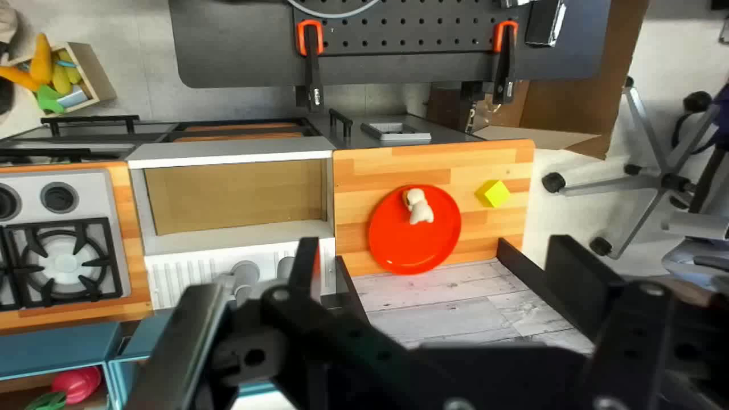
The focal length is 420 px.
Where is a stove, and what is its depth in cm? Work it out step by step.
Position in the image: (64, 259)
Endpoints: (57, 172), (65, 303)
Span in the image = √((65 - 57)² + (303 - 172)²) = 131 px
Actual span ≈ 22.0 cm
Depth = focal length × actual span / span in the image = 420 × 22.0 / 131 = 70.5 cm
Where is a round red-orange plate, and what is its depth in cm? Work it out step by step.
Position in the image: (411, 248)
Endpoints: (369, 229), (460, 229)
Span in the image = 460 - 369 = 91 px
Actual span ≈ 17.8 cm
Depth = focal length × actual span / span in the image = 420 × 17.8 / 91 = 82.2 cm
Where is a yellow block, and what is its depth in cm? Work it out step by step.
Position in the image: (492, 194)
Endpoints: (481, 203), (503, 184)
Span in the image = √((503 - 481)² + (203 - 184)²) = 29 px
Actual span ≈ 5.7 cm
Depth = focal length × actual span / span in the image = 420 × 5.7 / 29 = 82.6 cm
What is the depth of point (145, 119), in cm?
115.4
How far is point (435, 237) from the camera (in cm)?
83.1
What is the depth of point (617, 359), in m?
0.084
